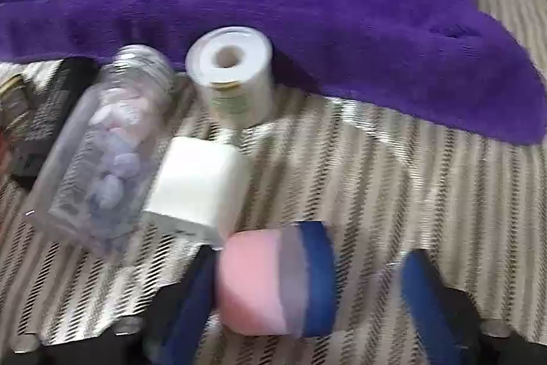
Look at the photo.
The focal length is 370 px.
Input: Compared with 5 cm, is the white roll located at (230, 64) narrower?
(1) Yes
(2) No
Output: 1
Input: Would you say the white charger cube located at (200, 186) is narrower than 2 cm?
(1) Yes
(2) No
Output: 2
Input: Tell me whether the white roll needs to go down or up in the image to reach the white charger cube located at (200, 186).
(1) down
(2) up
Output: 1
